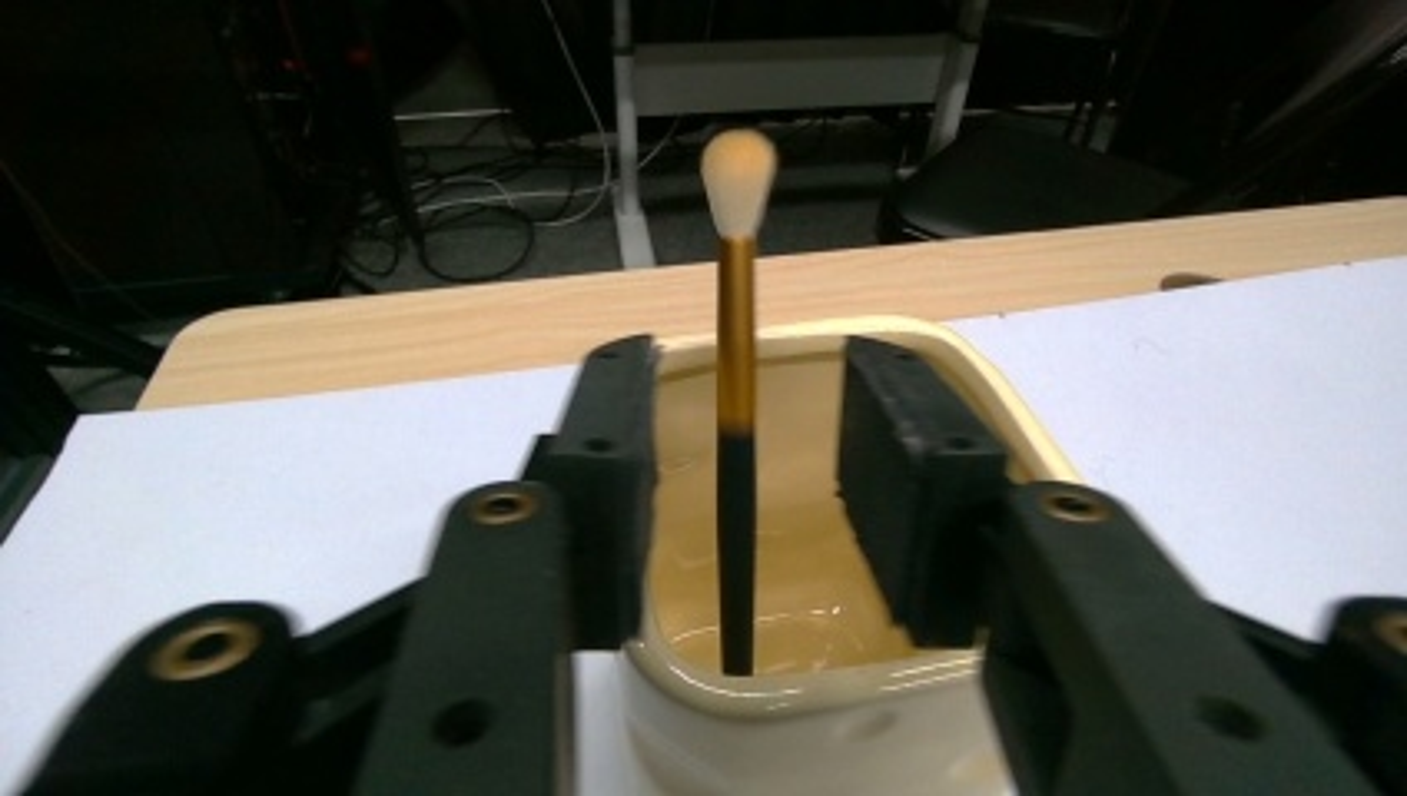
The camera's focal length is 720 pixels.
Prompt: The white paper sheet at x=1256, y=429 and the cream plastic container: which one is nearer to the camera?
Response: The nearer one is the cream plastic container.

